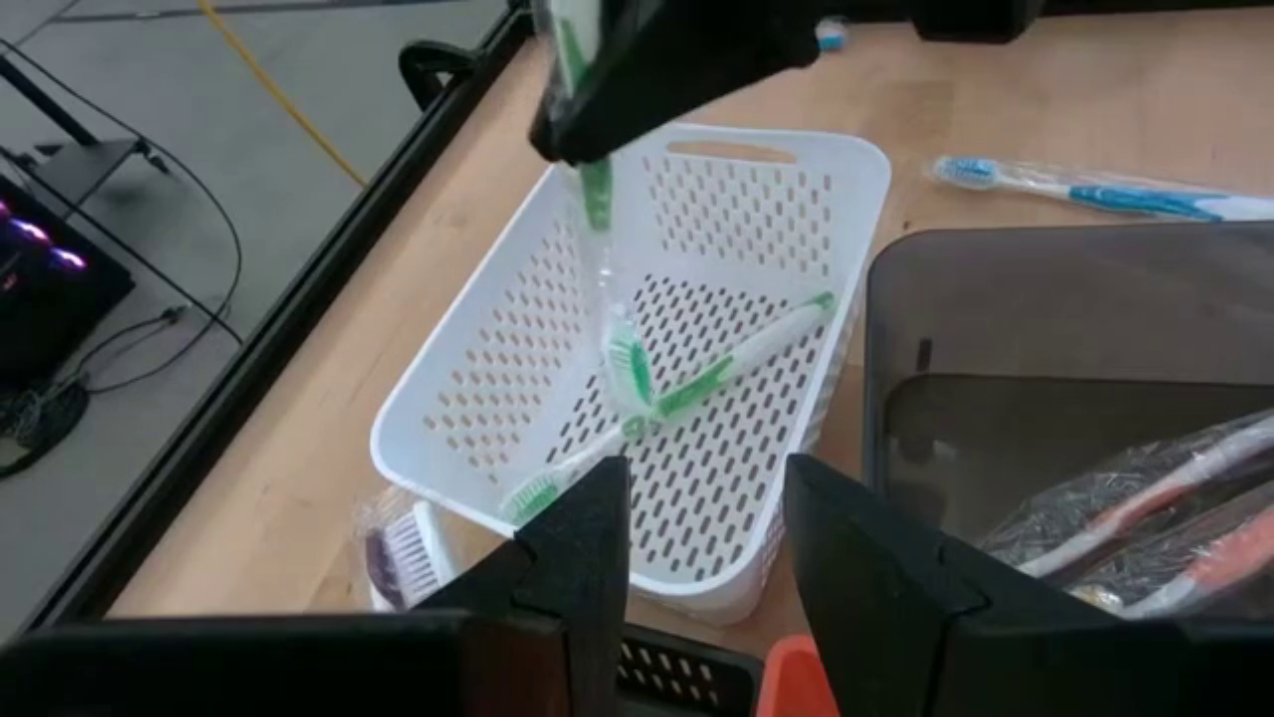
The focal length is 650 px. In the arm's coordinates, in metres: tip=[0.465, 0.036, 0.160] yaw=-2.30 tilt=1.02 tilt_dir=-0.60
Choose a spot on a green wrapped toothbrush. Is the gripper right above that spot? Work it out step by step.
Green wrapped toothbrush: pixel (594, 208)
Spot straight below the gripper: (752, 646)
Error right in the image ≈ -0.030 m
Error up in the image ≈ 0.104 m
Image right, in the arm's axes = (cos(yaw), sin(yaw)) = (cos(-2.30), sin(-2.30)) = (-0.666, -0.746)
Image up, in the arm's axes = (-sin(yaw), cos(yaw)) = (0.746, -0.666)
Move = error right × image right + error up × image up = -0.030 × (-0.666, -0.746) + 0.104 × (0.746, -0.666) = (0.098, -0.047) m
Goal = tip + move = (0.465, 0.036) + (0.098, -0.047) = (0.563, -0.011) m
Length of the move = √(0.098² + (-0.047)²) = 0.109 m
Lined up (within 0.02 m)? 0.109 ≥ 0.02, so no
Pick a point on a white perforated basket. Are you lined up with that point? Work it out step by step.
White perforated basket: pixel (500, 339)
Spot straight below the gripper: (752, 646)
Error right in the image ≈ -0.096 m
Error up in the image ≈ 0.130 m
Image right, in the arm's axes = (cos(yaw), sin(yaw)) = (cos(-2.30), sin(-2.30)) = (-0.666, -0.746)
Image up, in the arm's axes = (-sin(yaw), cos(yaw)) = (0.746, -0.666)
Move = error right × image right + error up × image up = -0.096 × (-0.666, -0.746) + 0.130 × (0.746, -0.666) = (0.161, -0.015) m
Goal = tip + move = (0.465, 0.036) + (0.161, -0.015) = (0.626, 0.021) m
Length of the move = √(0.161² + (-0.015)²) = 0.162 m
Lined up (within 0.02 m)? 0.162 ≥ 0.02, so no
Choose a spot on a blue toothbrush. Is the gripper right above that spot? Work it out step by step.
Blue toothbrush: pixel (1075, 190)
Spot straight below the gripper: (752, 646)
Error right in the image ≈ 0.176 m
Error up in the image ≈ 0.208 m
Image right, in the arm's axes = (cos(yaw), sin(yaw)) = (cos(-2.30), sin(-2.30)) = (-0.666, -0.746)
Image up, in the arm's axes = (-sin(yaw), cos(yaw)) = (0.746, -0.666)
Move = error right × image right + error up × image up = 0.176 × (-0.666, -0.746) + 0.208 × (0.746, -0.666) = (0.038, -0.270) m
Goal = tip + move = (0.465, 0.036) + (0.038, -0.270) = (0.503, -0.234) m
Length of the move = √(0.038² + (-0.270)²) = 0.273 m
Lined up (within 0.02 m)? 0.273 ≥ 0.02, so no
